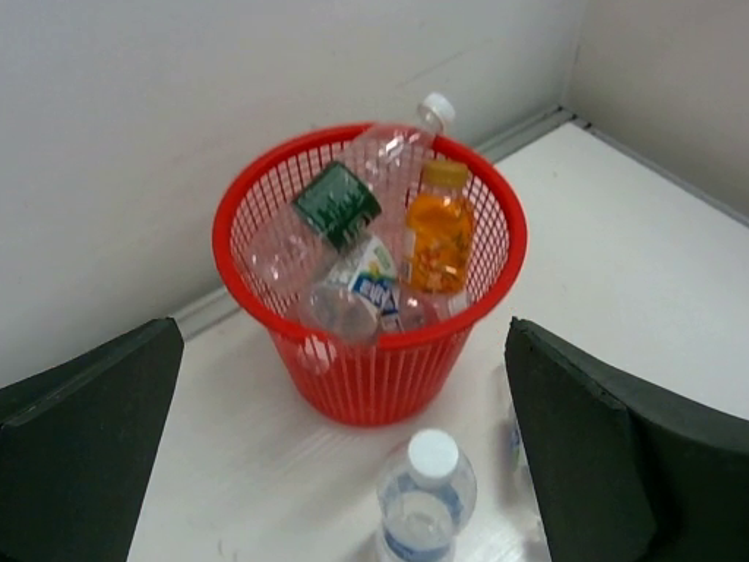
Query: Could you work out how far sideways the hand has to go to line up with the orange bottle at (x=439, y=217)? In millimetres, please.
Result: 77 millimetres to the right
Query: What advance is still needed to bring the fingertips level with the orange bottle at (x=439, y=217)? In millimetres, please.
Result: approx. 274 millimetres
